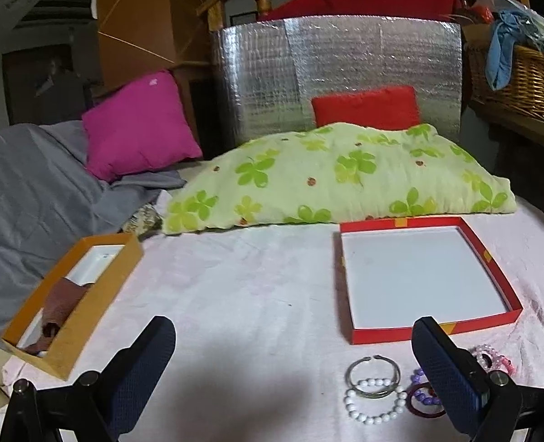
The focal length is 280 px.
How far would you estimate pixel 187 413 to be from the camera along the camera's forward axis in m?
0.265

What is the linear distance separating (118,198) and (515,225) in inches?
40.62

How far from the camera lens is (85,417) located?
4.6 centimetres

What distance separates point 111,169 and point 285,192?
0.564 m

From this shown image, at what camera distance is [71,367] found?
32.8cm

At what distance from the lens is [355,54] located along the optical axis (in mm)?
908

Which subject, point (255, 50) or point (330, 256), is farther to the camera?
point (255, 50)

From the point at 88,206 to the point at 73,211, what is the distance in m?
0.050

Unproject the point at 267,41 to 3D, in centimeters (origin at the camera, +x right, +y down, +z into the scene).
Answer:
(-3.2, -71.9, 94.6)

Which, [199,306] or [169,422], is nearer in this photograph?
[169,422]

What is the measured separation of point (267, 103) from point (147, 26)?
60.7cm

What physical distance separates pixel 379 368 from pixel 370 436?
0.089m

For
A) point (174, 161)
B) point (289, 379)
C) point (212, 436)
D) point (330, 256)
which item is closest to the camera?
point (212, 436)

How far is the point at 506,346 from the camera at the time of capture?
246 mm

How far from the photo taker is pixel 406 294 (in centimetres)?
37.0

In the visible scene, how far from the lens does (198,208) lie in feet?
2.105

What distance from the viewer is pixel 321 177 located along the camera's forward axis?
0.594 meters

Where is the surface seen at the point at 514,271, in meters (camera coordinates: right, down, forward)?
(0.444, 0.084, 0.361)

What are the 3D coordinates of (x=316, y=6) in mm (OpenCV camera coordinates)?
(150, -839, 834)

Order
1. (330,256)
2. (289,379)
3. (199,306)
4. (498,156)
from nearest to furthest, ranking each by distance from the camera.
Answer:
(289,379) → (199,306) → (330,256) → (498,156)

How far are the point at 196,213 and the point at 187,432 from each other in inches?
18.82

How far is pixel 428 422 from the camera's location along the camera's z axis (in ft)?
0.675

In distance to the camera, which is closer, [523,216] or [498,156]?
[523,216]
